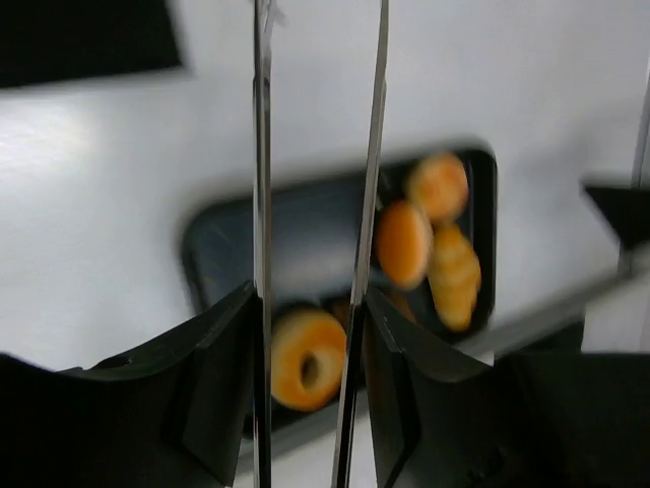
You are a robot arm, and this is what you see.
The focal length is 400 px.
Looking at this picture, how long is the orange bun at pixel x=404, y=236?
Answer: Roughly 3.2 in.
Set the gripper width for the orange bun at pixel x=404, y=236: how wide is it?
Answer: Roughly 2.2 in.
